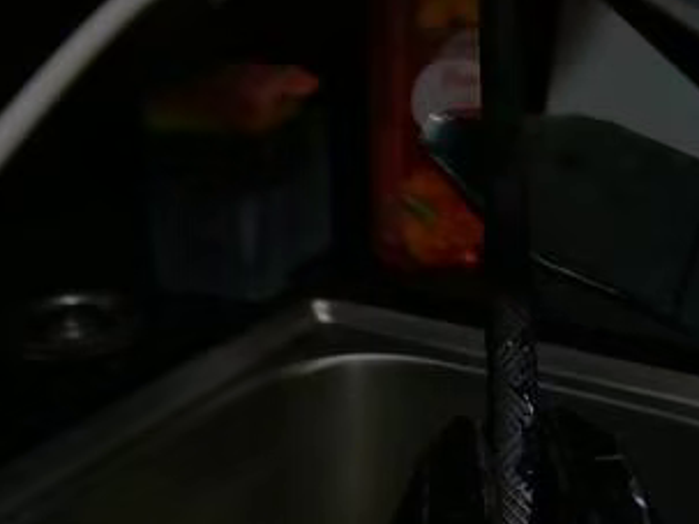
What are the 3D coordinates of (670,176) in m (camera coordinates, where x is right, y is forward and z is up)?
(0.050, 0.142, 0.013)

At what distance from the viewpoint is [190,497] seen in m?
0.515

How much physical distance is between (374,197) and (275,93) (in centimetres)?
12.1

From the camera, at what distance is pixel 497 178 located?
10.6 cm

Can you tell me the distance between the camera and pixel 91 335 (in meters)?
0.517

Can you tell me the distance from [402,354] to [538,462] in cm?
50.3

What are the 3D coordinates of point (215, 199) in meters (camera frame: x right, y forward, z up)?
(-0.080, 0.578, 0.037)

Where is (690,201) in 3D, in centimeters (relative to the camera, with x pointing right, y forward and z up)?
(5.3, 14.3, 0.9)

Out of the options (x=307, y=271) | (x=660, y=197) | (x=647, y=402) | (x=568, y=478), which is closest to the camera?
(x=568, y=478)

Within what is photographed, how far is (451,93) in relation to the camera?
2.026 ft

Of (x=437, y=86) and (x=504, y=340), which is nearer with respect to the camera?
(x=504, y=340)

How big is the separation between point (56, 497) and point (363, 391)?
204mm

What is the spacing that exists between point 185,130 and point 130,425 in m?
0.179

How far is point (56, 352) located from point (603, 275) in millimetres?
411

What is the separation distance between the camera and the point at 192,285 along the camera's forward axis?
1.955 feet

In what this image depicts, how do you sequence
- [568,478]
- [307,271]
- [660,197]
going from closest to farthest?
[568,478]
[660,197]
[307,271]

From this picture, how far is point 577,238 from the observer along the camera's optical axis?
0.141 m

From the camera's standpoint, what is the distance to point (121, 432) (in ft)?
1.621

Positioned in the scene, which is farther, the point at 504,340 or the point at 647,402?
the point at 647,402

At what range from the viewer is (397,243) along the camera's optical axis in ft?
2.102

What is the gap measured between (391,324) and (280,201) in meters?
0.106

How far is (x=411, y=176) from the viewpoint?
2.056 feet

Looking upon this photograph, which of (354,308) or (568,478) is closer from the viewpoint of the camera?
(568,478)
